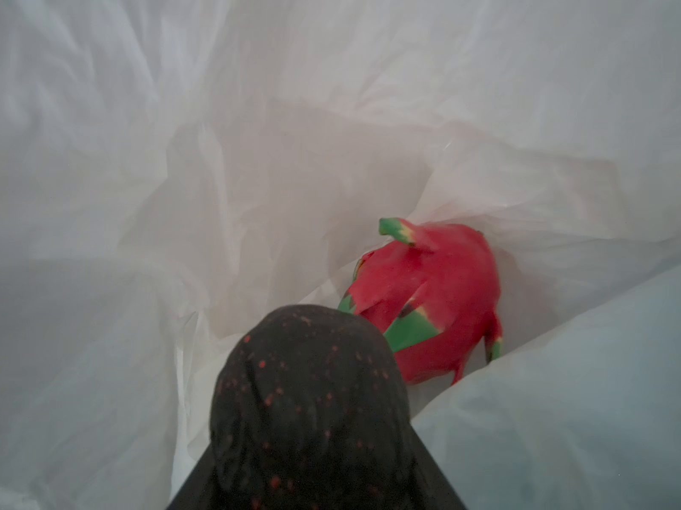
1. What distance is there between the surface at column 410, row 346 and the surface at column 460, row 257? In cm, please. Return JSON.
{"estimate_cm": 5.6}
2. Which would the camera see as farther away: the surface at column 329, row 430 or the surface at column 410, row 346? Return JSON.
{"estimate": "surface at column 410, row 346"}
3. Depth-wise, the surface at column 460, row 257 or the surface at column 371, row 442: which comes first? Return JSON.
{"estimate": "surface at column 371, row 442"}
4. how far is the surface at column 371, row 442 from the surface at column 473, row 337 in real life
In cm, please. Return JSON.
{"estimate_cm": 13.1}
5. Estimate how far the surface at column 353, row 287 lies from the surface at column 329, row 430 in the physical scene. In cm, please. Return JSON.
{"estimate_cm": 12.1}
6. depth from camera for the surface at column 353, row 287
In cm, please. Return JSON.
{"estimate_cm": 17.9}
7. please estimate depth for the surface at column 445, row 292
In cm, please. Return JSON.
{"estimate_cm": 16.4}
